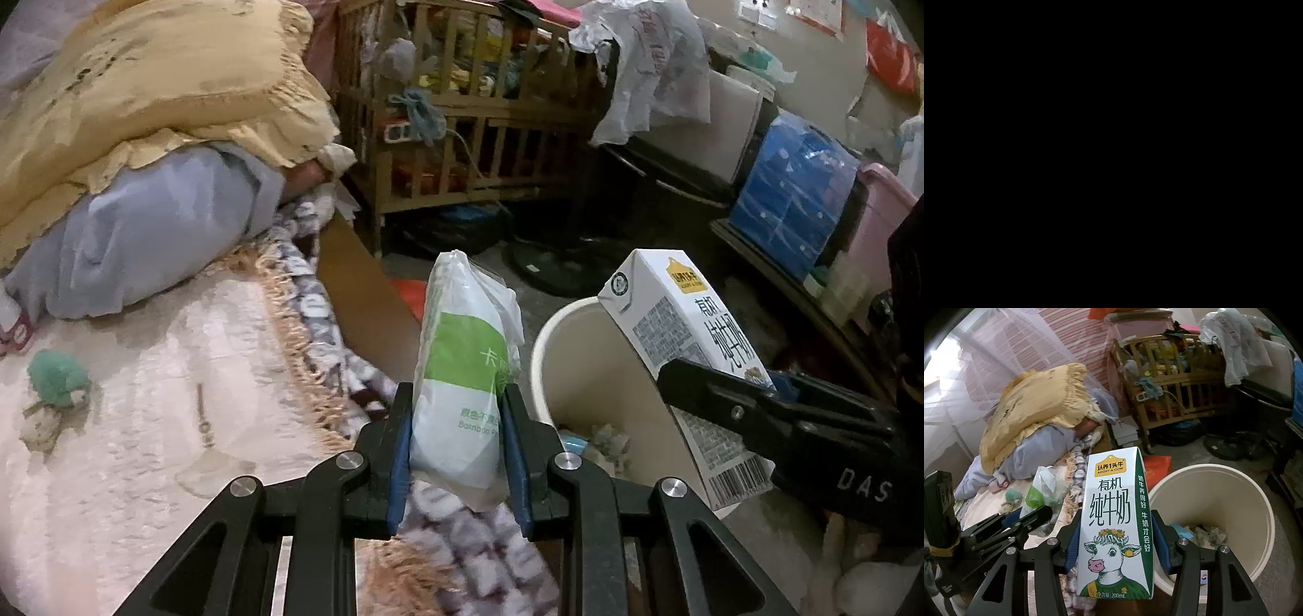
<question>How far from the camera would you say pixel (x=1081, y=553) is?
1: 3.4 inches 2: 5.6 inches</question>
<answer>1</answer>
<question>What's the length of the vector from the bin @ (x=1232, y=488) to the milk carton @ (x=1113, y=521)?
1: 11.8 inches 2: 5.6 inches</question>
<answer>1</answer>
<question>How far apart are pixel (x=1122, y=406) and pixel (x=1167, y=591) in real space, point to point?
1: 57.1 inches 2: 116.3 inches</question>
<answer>1</answer>
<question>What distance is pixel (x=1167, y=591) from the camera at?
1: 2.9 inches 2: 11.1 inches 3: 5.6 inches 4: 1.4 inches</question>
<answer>3</answer>
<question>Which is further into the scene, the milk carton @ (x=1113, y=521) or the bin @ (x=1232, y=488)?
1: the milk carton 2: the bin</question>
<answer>2</answer>
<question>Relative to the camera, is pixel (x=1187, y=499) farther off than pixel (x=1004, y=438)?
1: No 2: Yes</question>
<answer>1</answer>
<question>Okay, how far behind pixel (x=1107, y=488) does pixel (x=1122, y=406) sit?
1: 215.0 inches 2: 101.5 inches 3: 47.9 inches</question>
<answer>3</answer>
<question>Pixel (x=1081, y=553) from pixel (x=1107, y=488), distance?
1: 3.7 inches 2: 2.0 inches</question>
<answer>2</answer>
